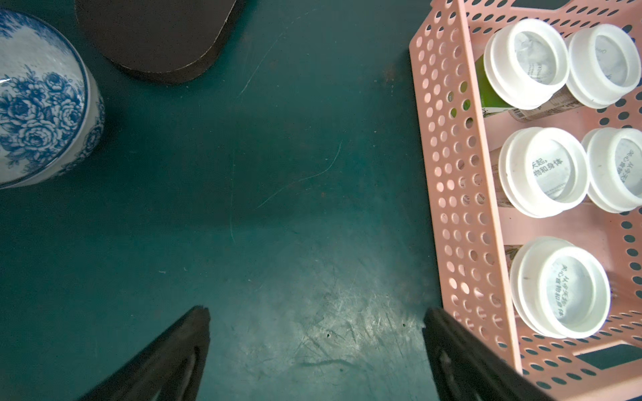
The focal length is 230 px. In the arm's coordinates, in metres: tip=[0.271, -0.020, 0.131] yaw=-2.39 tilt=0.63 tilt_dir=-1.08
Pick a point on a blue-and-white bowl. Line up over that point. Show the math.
Blue-and-white bowl: at (52, 107)
Spot straight below the gripper: (295, 269)
Gap right in the image ≈ -0.159 m
Gap up in the image ≈ 0.107 m
Image right, in the arm's axes = (cos(yaw), sin(yaw)) = (cos(-2.39), sin(-2.39)) = (-0.731, -0.683)
Image up, in the arm's axes = (-sin(yaw), cos(yaw)) = (0.683, -0.731)
Move = gap right * image right + gap up * image up = -0.159 * (-0.731, -0.683) + 0.107 * (0.683, -0.731) = (0.189, 0.030) m
Target = tip + move = (0.271, -0.020) + (0.189, 0.030) = (0.460, 0.010) m
Distance to move = sqrt(0.189^2 + 0.030^2) = 0.191 m
Lined up to begin with (within 0.02 m)? 0.191 >= 0.02, so no
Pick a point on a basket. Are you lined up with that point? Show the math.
Basket: at (473, 226)
Spot straight below the gripper: (295, 269)
Gap right in the image ≈ 0.140 m
Gap up in the image ≈ 0.037 m
Image right, in the arm's axes = (cos(yaw), sin(yaw)) = (cos(-2.39), sin(-2.39)) = (-0.731, -0.683)
Image up, in the arm's axes = (-sin(yaw), cos(yaw)) = (0.683, -0.731)
Move = gap right * image right + gap up * image up = 0.140 * (-0.731, -0.683) + 0.037 * (0.683, -0.731) = (-0.077, -0.123) m
Target = tip + move = (0.271, -0.020) + (-0.077, -0.123) = (0.194, -0.143) m
Distance to move = sqrt((-0.077)^2 + (-0.123)^2) = 0.145 m
Lined up (within 0.02 m)? 0.145 >= 0.02, so no
